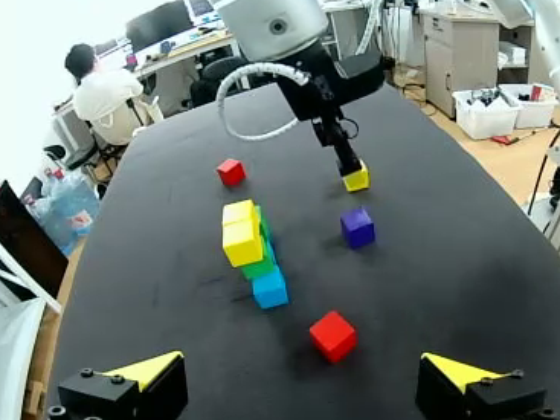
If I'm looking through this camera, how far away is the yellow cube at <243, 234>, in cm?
29.4cm.
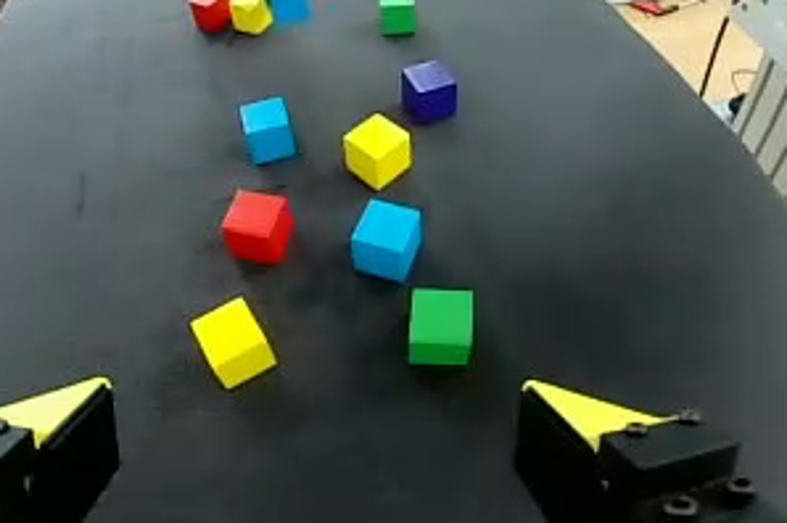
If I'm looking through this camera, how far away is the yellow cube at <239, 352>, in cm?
26.2cm.
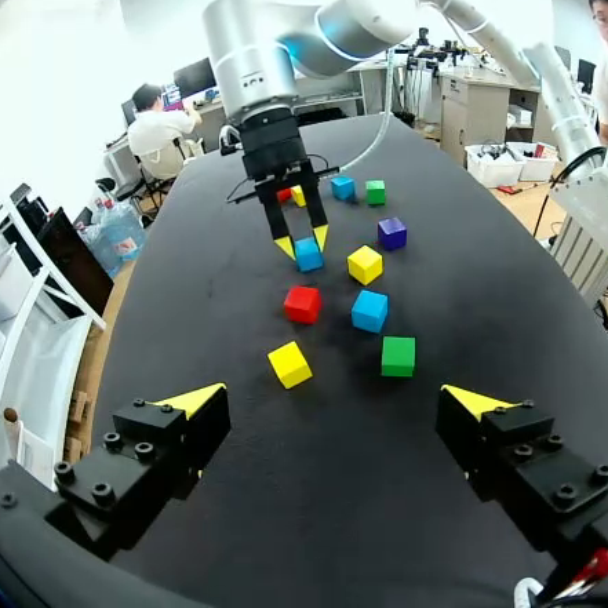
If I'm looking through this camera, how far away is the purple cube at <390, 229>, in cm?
37.6cm.
